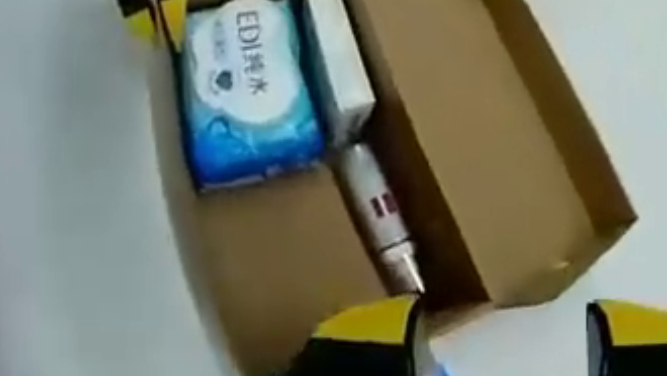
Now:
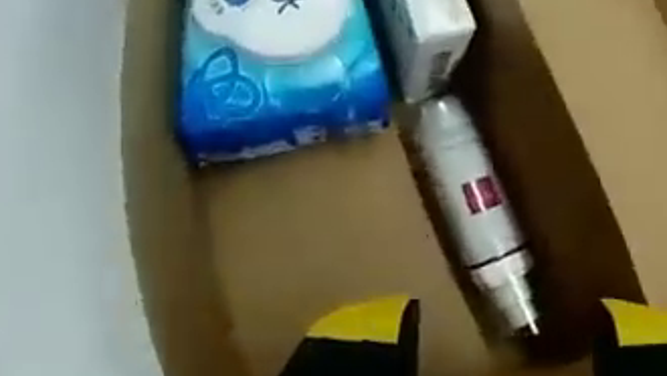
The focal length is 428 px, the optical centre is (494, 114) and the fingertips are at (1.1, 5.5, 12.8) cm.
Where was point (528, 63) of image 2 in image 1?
[405, 126]
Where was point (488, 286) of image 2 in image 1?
[390, 262]
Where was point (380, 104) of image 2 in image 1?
[318, 149]
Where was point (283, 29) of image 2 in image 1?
[256, 105]
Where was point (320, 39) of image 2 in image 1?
[279, 110]
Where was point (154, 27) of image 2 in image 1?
[166, 97]
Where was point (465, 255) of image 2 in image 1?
[375, 243]
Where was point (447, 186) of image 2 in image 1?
[362, 200]
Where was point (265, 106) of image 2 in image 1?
[249, 154]
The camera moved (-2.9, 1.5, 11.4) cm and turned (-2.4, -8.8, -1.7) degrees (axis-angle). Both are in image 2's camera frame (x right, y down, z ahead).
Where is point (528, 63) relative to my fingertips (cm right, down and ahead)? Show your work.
In image 1: (405, 126)
Lens distortion: small
Corrected for the turn = (405, 126) rotated by (2.4, 8.8, 1.7) degrees = (472, 106)
Disparity in x = 472 - 528 = -56 px
Pixels from centre = 472 - 494 = -22 px
Depth = (focal length * move right - pixels from centre * move ahead) / disparity = (428 * (-2.9) - (-22) * 11.4) / (-56) = (-1241.2 - (-250.8)) / (-56) = -990.4 / (-56) = 17.7 cm
Right of the camera = (x - centre x) * depth / focal length = (528 - 494) * 17.7 / 428 = 1.4 cm
Down from the camera = (y - centre y) * depth / focal length = (63 - 114) * 17.7 / 428 = -2.1 cm
From the fingertips = (right, down, depth) - fingertips = (1.4, -2.1, 17.7) - (1.1, 5.5, 12.8) = (0.3, -7.6, 4.9) cm
Would closing now pinch that exact spot? no
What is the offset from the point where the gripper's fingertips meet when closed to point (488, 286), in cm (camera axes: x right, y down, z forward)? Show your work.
In image 1: (390, 262)
Lens distortion: too large to triangulate
Estimated depth: about 18.1 cm
Right of the camera: about -0.3 cm
Down from the camera: about 7.7 cm
From the fingertips = (right, down, depth) - fingertips = (-0.3, 7.7, 18.1) - (1.1, 5.5, 12.8) = (-1.4, 2.2, 5.3) cm
Would closing now pinch that exact spot? no
